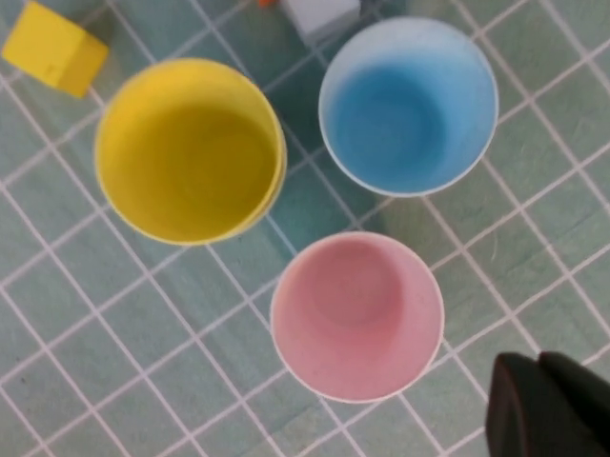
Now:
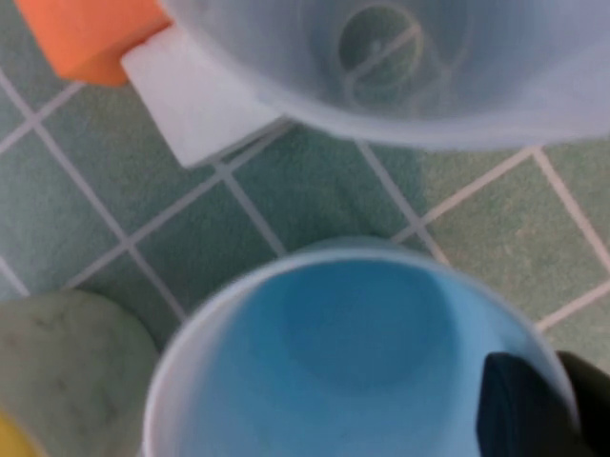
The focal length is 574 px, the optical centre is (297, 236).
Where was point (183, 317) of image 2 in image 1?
[291, 136]
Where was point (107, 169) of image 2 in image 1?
[252, 50]
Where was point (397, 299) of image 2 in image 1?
[411, 120]
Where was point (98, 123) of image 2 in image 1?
[249, 25]
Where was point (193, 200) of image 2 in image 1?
[299, 67]
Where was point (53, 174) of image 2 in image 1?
[222, 54]
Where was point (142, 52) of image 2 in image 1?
out of view
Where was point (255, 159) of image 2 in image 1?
[333, 43]
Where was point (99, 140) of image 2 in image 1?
[249, 34]
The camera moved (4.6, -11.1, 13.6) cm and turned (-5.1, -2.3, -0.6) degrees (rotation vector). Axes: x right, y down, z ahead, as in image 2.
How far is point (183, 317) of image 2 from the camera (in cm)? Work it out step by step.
Same point in image 1: (291, 136)
Lens distortion: small
Corrected for the turn = (291, 136) rotated by (5.1, 2.3, 0.6) degrees = (316, 82)
Shift in y = 82 - 317 = -235 px
Pixels from centre = 82 - 236 = -154 px
Depth = (focal length * move down - pixels from centre * move ahead) / shift = (574 * (-11.1) - (-154) * 13.6) / (-235) = (-6371.4 - (-2094.4)) / (-235) = -4277 / (-235) = 18.2 cm
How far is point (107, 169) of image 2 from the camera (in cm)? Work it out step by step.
Same point in image 1: (252, 50)
Lens distortion: small
Corrected for the turn = (252, 50) rotated by (5.1, 2.3, 0.6) degrees = (276, -8)
Shift in y = -8 - 169 = -177 px
Pixels from centre = -8 - 236 = -244 px
Depth = (focal length * move down - pixels from centre * move ahead) / shift = (574 * (-11.1) - (-244) * 13.6) / (-177) = (-6371.4 - (-3318.4)) / (-177) = -3053 / (-177) = 17.2 cm
